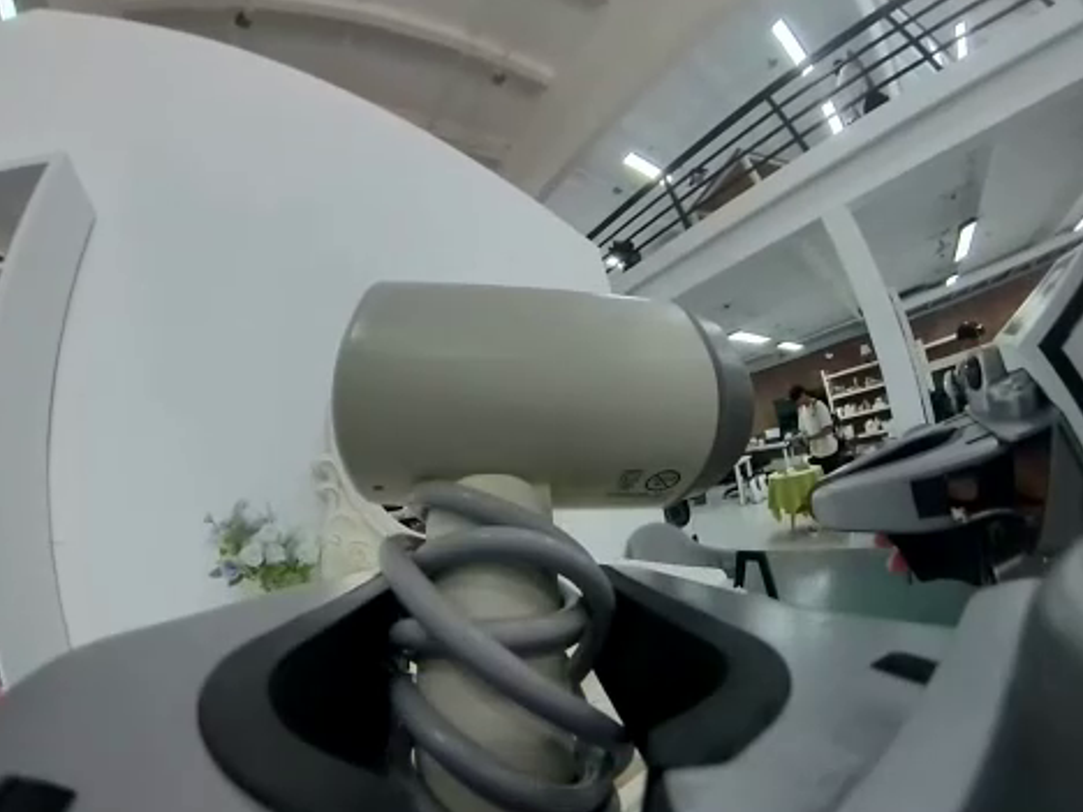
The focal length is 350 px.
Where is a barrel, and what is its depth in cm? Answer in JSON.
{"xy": [533, 394], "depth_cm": 9.4}
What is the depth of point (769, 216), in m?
2.055
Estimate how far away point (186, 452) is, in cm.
59.3
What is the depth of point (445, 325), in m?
0.097
